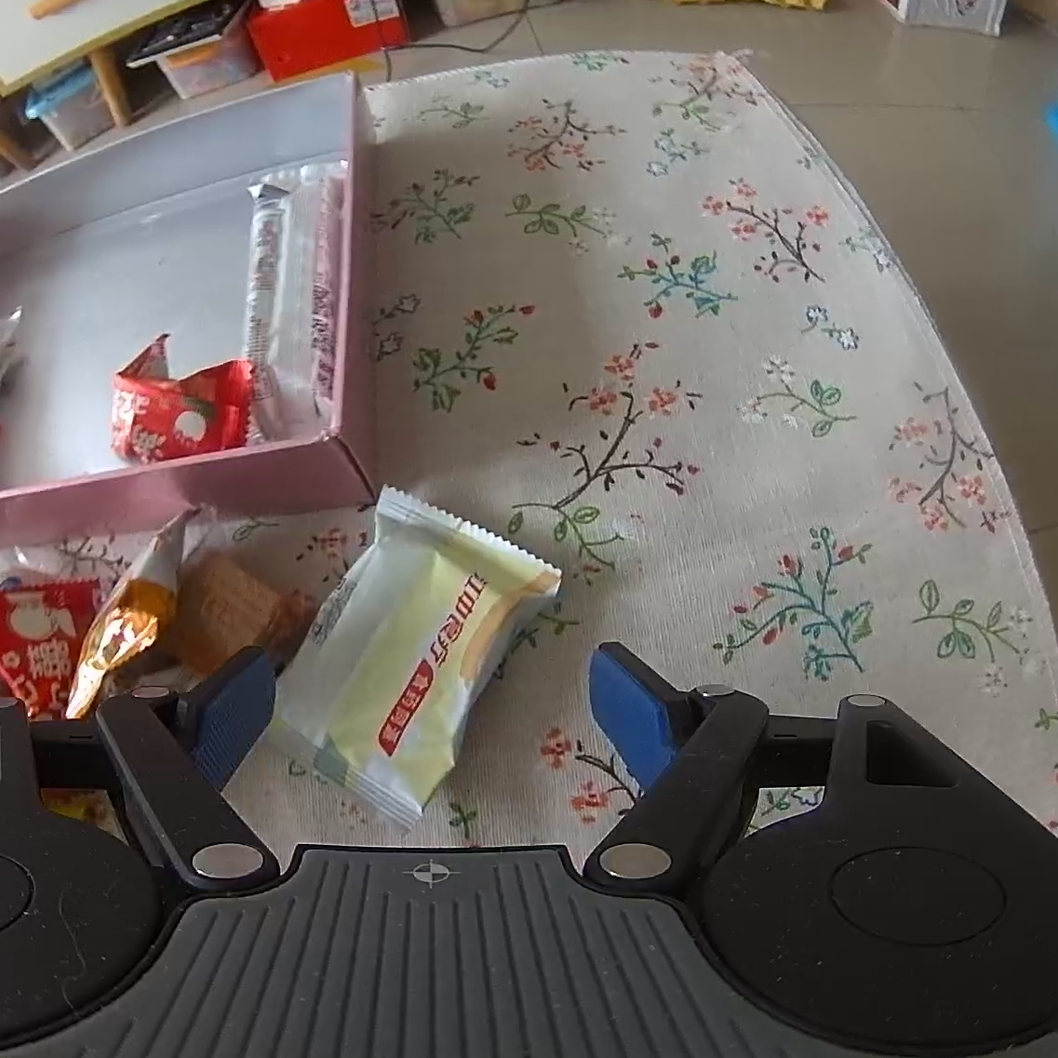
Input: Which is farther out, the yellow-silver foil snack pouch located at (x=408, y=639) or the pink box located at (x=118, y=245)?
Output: the pink box
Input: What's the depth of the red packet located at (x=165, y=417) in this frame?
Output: 22.3 cm
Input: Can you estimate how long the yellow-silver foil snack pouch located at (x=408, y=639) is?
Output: 8.7 cm
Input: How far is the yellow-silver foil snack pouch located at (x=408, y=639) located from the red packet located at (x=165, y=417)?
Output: 11.1 cm
